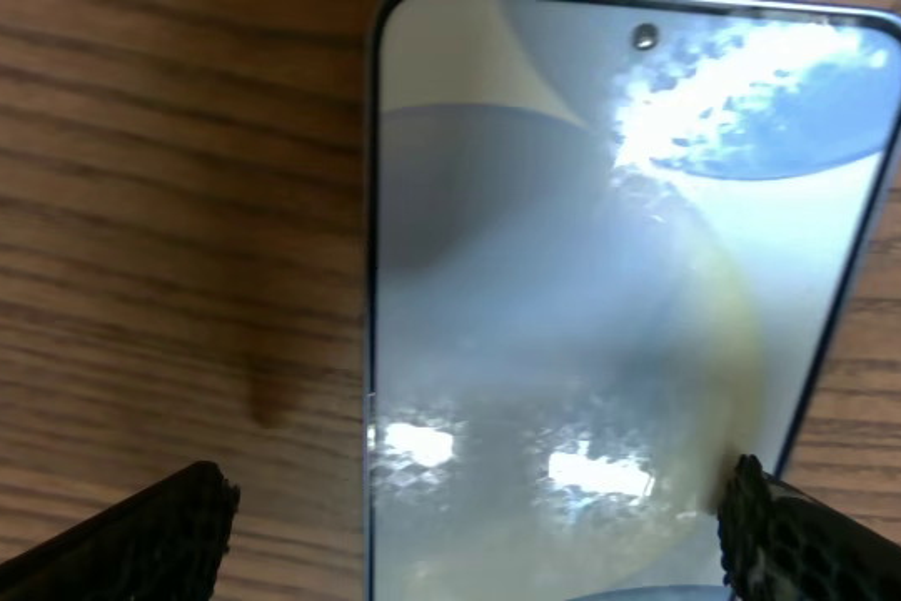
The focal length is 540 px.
1. What two moves in the plane at right angles to the fingers would put the TCP in line with the phone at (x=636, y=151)?
0.9 in to the right, 2.3 in up
2. In gripper-forward terms, how far away is the phone from the tips?
0.4 in
